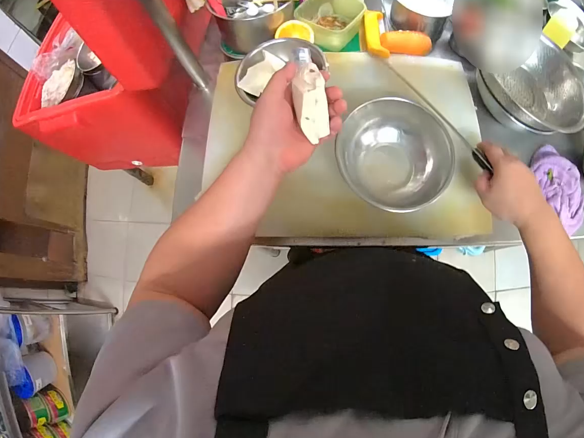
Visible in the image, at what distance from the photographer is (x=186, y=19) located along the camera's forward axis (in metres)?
0.56

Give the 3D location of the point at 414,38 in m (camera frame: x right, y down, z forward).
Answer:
(0.226, -0.337, 0.483)

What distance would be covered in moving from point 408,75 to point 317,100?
0.792ft

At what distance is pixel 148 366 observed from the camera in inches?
7.19

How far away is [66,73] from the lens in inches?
23.29

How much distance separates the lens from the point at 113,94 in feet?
1.78

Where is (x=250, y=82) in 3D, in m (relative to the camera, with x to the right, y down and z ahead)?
(-0.069, -0.216, 0.460)

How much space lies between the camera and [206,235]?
316 millimetres

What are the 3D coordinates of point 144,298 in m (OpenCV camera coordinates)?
(-0.159, 0.086, 0.300)

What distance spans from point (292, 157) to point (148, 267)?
21.0cm

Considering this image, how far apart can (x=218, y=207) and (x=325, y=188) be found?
9.91 inches

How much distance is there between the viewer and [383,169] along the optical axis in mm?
459

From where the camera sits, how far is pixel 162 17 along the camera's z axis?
380mm

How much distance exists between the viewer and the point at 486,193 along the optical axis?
371 mm

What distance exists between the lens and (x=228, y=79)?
0.55m
